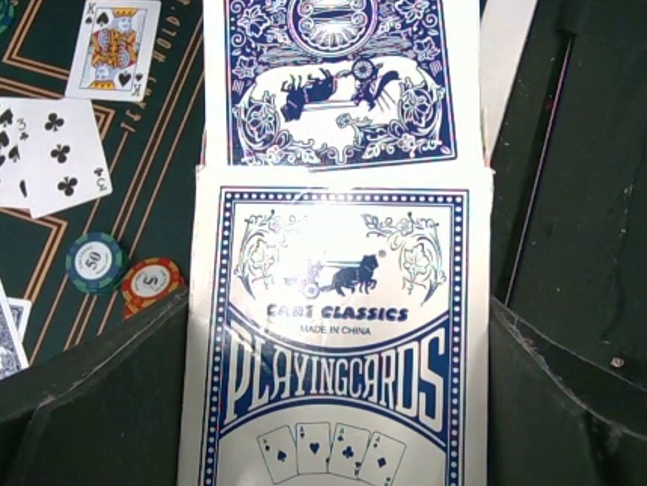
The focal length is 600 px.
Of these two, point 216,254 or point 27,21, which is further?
point 27,21

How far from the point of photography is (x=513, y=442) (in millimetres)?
100

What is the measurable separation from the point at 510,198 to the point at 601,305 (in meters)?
0.095

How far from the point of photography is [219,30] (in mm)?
146

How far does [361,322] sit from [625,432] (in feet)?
0.216

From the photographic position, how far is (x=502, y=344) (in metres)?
0.110

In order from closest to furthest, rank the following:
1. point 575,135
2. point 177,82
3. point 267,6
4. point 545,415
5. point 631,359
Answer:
1. point 545,415
2. point 267,6
3. point 631,359
4. point 575,135
5. point 177,82

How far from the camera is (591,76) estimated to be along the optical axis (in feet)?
1.394

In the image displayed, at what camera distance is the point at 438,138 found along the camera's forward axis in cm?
13.2

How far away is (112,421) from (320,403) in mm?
44

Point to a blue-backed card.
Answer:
(334, 18)

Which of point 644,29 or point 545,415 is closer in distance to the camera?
point 545,415

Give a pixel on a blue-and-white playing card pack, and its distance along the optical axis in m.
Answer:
(329, 411), 0.122 m

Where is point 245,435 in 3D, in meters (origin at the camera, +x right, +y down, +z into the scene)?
(-0.016, 0.040, 0.124)

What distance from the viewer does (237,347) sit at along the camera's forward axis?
0.127 m

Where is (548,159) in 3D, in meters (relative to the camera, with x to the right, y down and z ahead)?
(0.161, -0.060, 0.417)

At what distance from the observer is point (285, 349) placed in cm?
12.6

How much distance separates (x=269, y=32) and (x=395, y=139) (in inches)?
1.64

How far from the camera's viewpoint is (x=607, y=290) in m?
0.390
